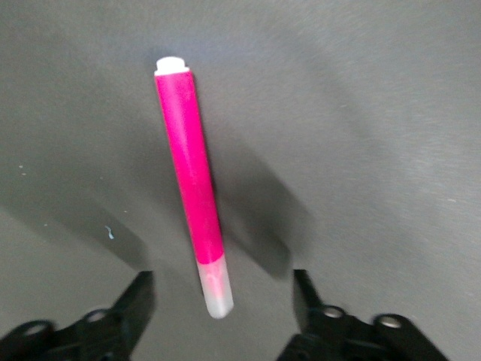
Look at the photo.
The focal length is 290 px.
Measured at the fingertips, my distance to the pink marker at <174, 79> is 12 cm.
